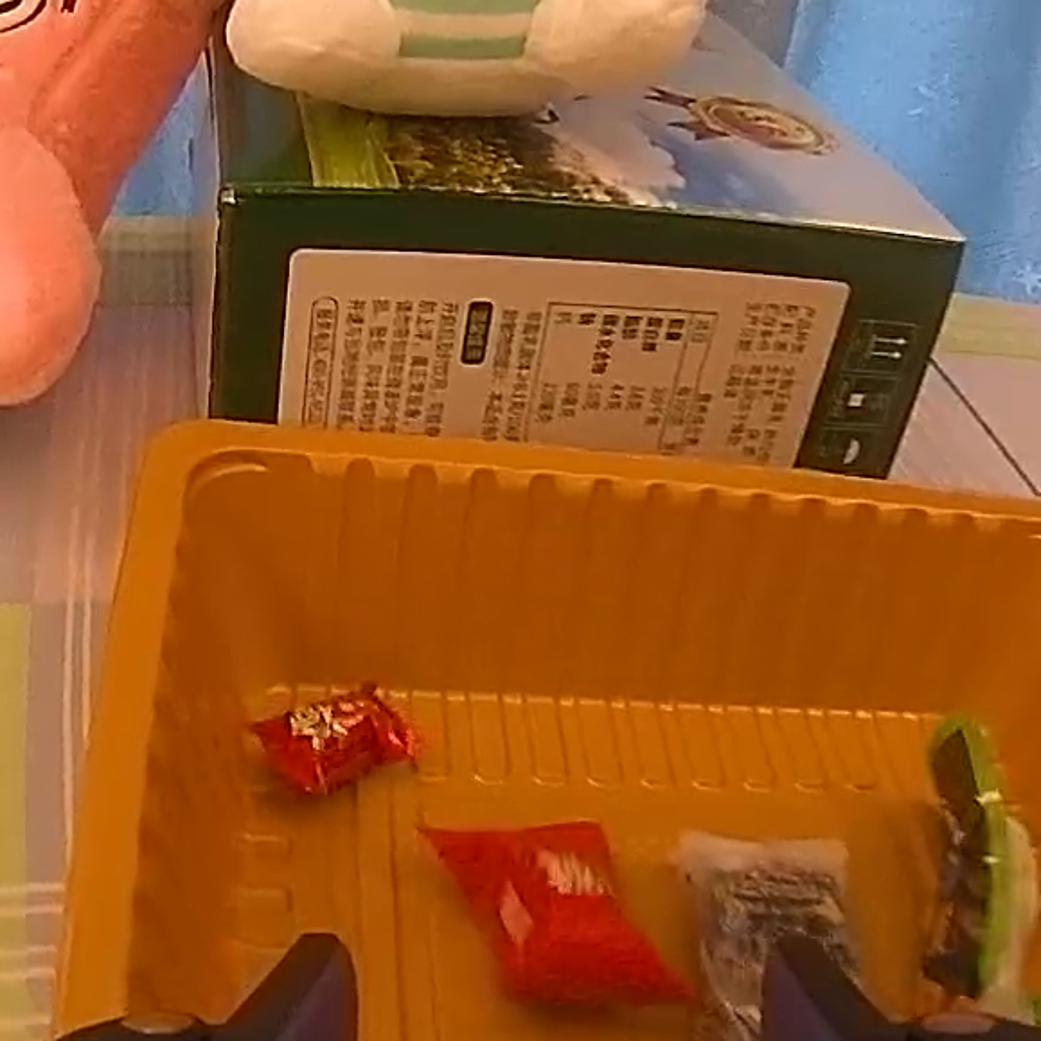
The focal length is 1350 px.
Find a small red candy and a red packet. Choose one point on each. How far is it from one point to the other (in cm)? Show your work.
Small red candy: at (333, 739), depth ≈ 31.5 cm
Red packet: at (556, 914), depth ≈ 27.4 cm
Gap across the image ≈ 6.2 cm
Depth gap = 31.5 − 27.4 = 4.1 cm
Total distance = √(gap across the image² + depth gap²) = √(6.2² + 4.1²) = 7.4 cm
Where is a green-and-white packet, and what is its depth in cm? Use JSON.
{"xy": [980, 876], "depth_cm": 31.0}
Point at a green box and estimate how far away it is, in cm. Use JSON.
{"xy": [581, 301], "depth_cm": 33.3}
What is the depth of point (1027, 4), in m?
0.62
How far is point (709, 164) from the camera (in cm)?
34.9
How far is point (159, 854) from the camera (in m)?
0.24
